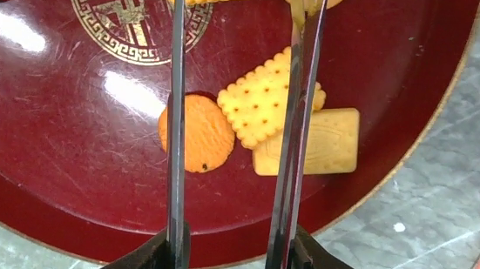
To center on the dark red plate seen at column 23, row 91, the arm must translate left.
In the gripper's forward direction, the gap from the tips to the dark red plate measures 9cm.
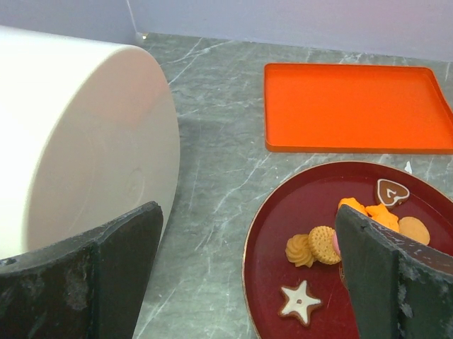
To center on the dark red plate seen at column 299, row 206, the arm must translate right.
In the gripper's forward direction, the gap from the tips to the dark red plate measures 14cm.
